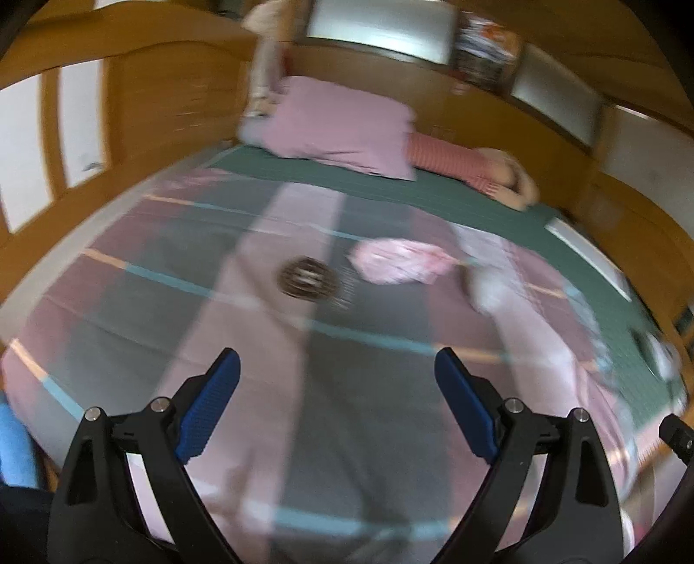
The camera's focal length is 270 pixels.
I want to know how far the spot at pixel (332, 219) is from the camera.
485 mm

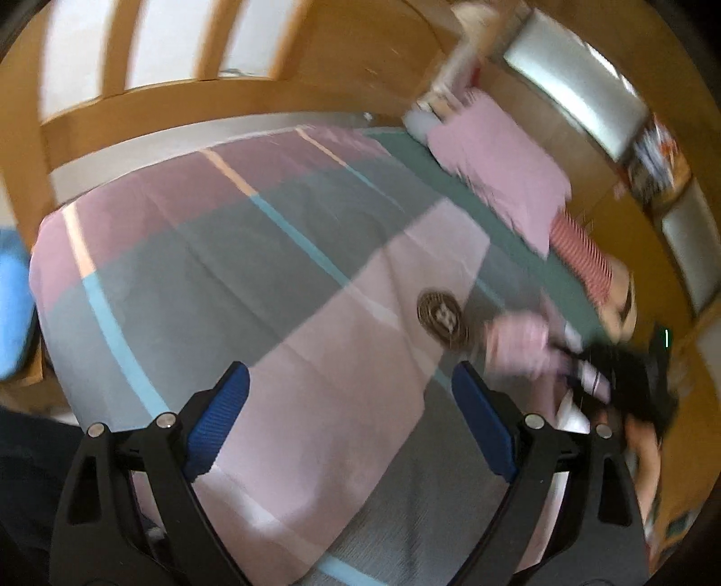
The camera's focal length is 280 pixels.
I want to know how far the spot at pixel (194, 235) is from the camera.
235 mm

